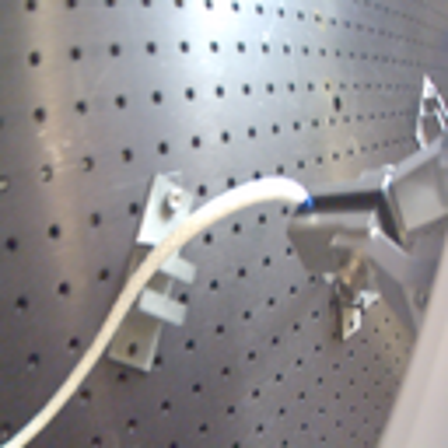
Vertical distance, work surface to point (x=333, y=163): 0 cm
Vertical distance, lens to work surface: 21 cm
